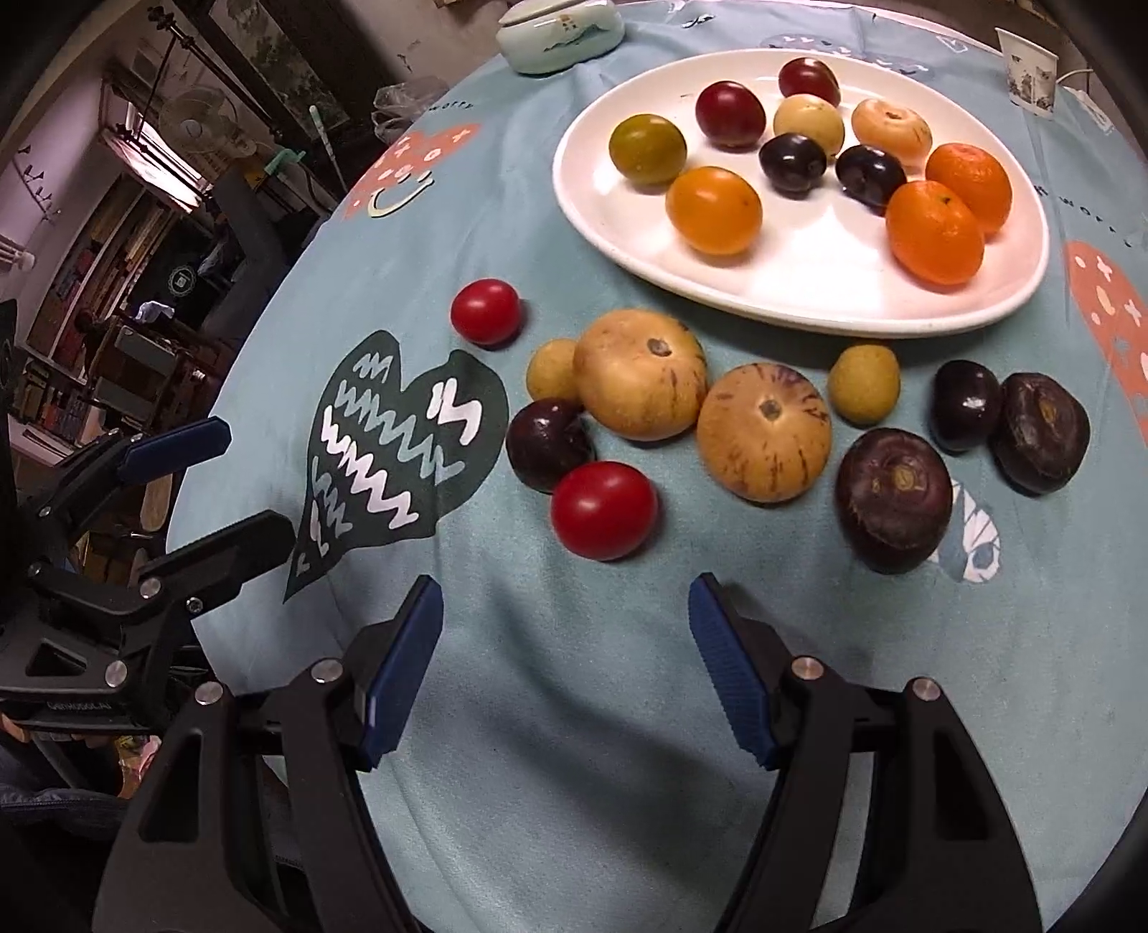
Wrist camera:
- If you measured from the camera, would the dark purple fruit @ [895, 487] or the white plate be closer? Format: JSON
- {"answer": "dark purple fruit"}
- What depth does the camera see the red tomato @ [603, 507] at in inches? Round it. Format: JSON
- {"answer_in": 5}
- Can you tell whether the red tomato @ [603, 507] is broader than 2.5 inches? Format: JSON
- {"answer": false}
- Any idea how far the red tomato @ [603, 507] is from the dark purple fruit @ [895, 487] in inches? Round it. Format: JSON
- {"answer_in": 3}
